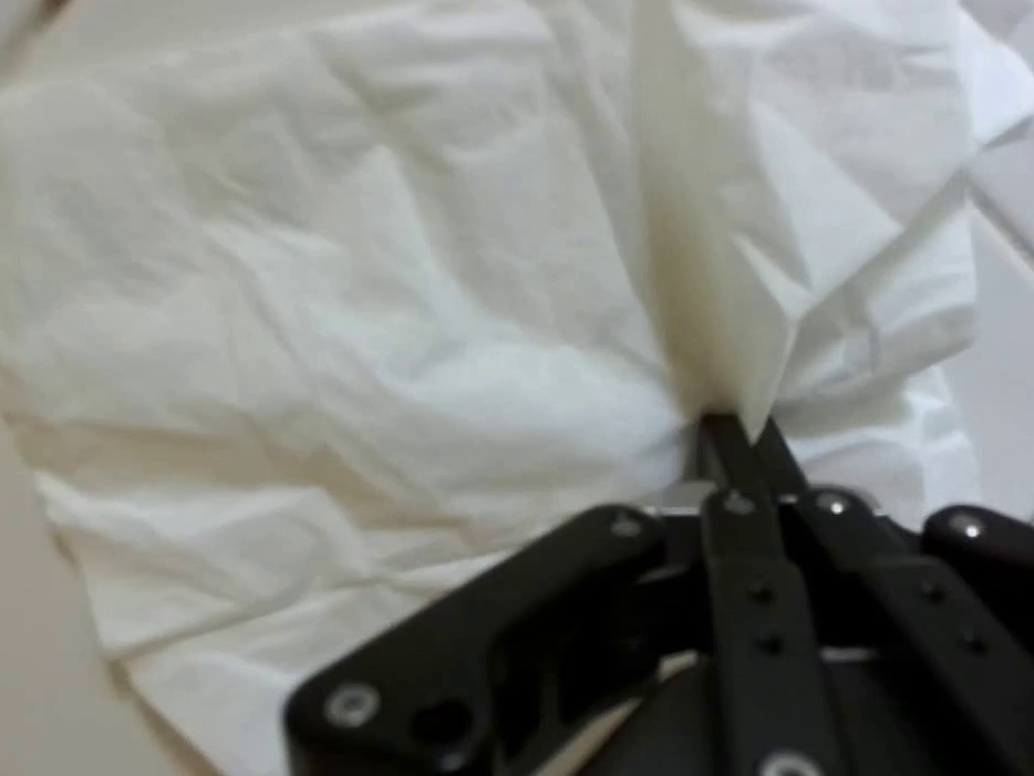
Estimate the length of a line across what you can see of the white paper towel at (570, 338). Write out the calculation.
Actual size ≈ 18.2 cm
Edge pixels: (26, 457), (970, 252)
Size in pixels = √((970 − 26)² + (457 − 252)²) = 966 px
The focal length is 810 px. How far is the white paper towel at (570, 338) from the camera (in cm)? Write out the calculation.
Distance = focal length × actual size / size in pixels = 810 × 18.2 / 966 = 15.3 cm
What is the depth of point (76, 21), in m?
0.133
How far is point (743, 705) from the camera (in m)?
0.077
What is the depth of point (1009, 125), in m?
0.158
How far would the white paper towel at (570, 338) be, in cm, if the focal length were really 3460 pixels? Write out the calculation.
Distance = focal length × actual size / size in pixels = 3460 × 18.2 / 966 = 65.2 cm
